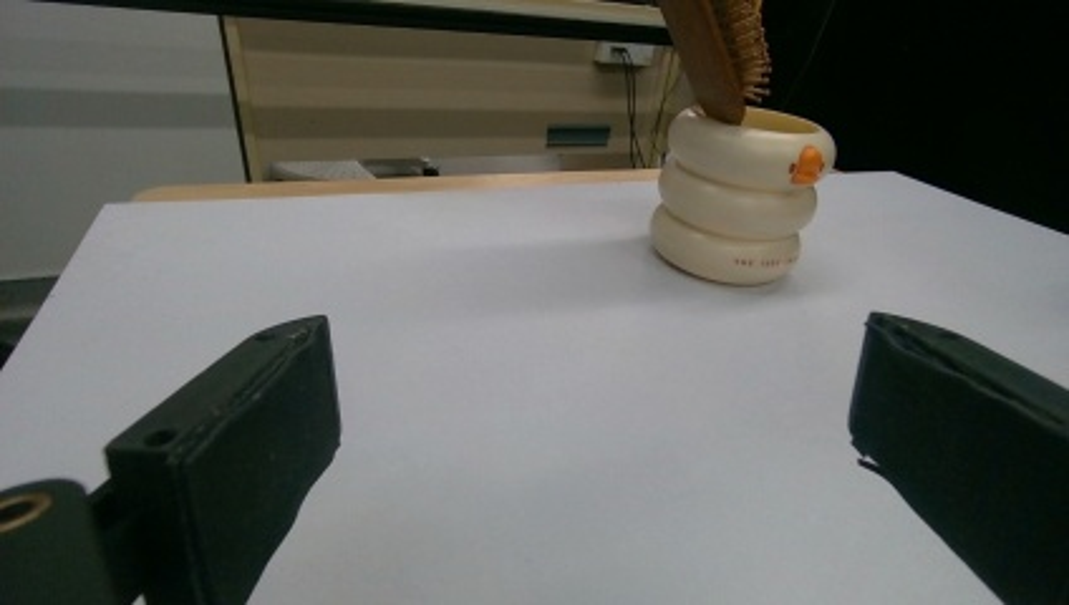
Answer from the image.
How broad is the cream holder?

Maybe 9.6 cm.

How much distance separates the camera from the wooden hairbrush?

Roughly 28.5 cm from the viewpoint.

